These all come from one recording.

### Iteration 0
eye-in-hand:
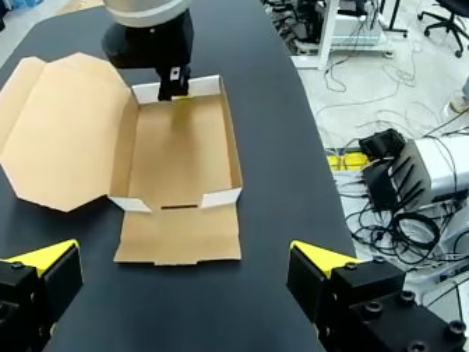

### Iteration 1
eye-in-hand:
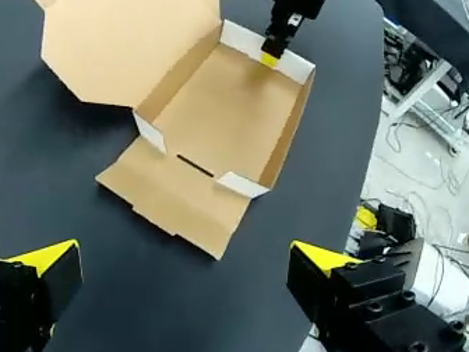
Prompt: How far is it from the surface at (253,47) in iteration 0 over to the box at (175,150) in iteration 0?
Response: 0.285 meters.

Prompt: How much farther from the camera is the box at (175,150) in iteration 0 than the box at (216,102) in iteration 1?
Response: 0.052 meters.

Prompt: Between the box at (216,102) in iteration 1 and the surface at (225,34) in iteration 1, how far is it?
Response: 0.111 meters.

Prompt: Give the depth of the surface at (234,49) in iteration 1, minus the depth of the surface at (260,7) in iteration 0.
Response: -0.253 meters.

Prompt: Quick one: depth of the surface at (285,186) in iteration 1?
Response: 0.329 meters.

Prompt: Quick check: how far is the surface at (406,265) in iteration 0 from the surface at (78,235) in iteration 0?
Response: 1.069 meters.

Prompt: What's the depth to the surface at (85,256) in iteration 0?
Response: 0.311 meters.

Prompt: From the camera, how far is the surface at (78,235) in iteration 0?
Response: 0.325 meters.

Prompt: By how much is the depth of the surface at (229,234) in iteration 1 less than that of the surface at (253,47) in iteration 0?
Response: 0.253 meters.

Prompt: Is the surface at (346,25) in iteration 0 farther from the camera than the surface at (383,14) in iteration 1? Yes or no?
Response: Yes.

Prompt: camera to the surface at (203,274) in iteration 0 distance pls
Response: 0.310 meters.

